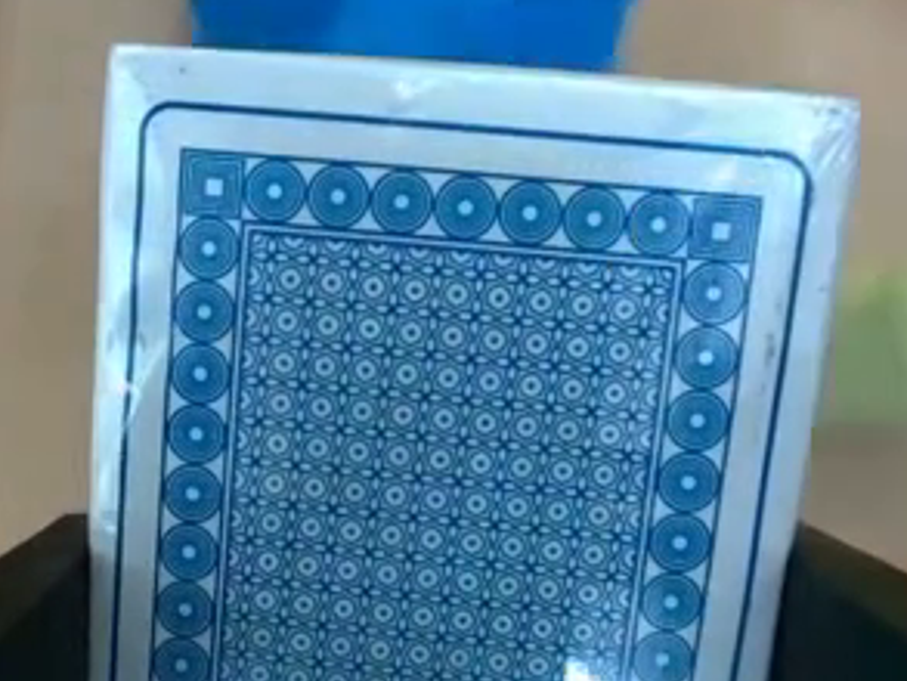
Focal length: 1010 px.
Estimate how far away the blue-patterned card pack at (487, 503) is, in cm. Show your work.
Physical span ≈ 6.2 cm
Endpoints: (92, 482), (794, 520)
Apparent span = √((794 - 92)² + (520 - 482)²) = 703 px
Distance from the camera = focal length × physical span / apparent span = 1010 × 6.2 / 703 = 8.9 cm
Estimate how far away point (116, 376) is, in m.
0.09
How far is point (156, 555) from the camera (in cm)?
9.1
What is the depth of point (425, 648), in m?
0.09
